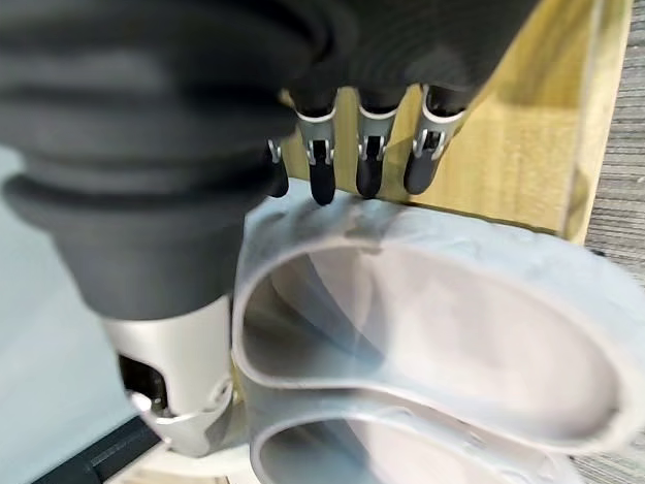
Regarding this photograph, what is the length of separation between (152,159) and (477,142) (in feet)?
0.383

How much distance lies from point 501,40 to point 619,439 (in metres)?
0.148

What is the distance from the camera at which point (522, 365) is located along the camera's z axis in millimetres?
141

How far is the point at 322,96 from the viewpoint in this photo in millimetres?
106

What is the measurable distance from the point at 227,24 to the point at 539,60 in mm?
111

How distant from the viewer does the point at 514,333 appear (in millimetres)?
140

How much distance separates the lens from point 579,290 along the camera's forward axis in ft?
0.390

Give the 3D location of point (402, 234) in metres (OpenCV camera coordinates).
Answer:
(0.033, -0.003, 0.135)

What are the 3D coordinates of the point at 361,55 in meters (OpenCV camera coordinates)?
(0.007, -0.032, 0.057)

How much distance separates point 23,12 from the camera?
0.035 metres

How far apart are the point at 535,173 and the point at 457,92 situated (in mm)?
46

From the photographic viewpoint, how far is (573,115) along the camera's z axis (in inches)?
4.26

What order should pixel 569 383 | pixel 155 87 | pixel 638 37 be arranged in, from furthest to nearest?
1. pixel 569 383
2. pixel 638 37
3. pixel 155 87

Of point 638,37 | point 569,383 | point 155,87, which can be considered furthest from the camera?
point 569,383

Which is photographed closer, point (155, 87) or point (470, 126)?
point (155, 87)

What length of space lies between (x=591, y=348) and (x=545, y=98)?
9.2 cm

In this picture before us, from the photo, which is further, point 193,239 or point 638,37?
point 638,37

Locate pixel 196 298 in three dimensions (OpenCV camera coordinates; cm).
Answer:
(-2.3, 1.0, 5.6)

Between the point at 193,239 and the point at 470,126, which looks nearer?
the point at 193,239

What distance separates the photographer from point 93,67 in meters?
0.038

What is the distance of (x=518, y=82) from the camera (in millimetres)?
114

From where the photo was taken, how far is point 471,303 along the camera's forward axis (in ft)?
0.480

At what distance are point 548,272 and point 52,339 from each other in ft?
0.785
